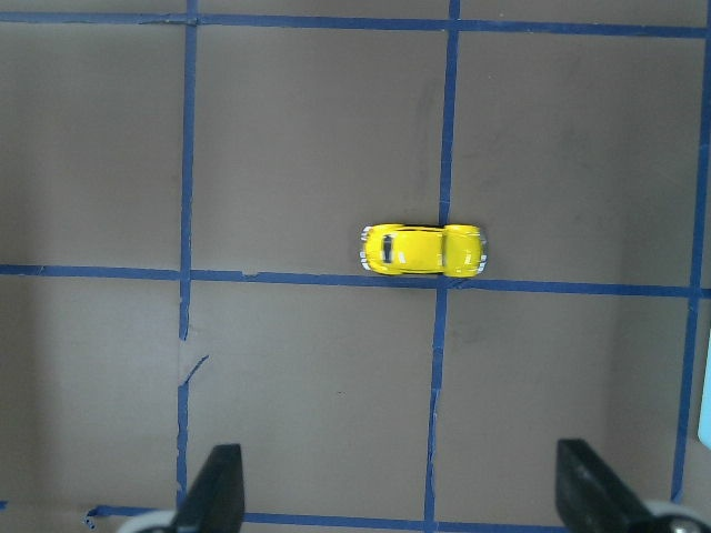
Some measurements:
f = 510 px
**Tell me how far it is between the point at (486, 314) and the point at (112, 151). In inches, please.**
My estimate is 15.2 in.

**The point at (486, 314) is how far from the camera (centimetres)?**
Roughly 49.1 cm from the viewpoint.

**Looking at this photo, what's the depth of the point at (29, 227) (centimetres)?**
The depth is 49.3 cm.

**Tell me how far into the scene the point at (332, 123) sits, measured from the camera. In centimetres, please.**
Somewhere near 48.1 cm.

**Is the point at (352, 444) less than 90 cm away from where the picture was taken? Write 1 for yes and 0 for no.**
1

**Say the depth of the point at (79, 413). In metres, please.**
I'd estimate 0.505 m.

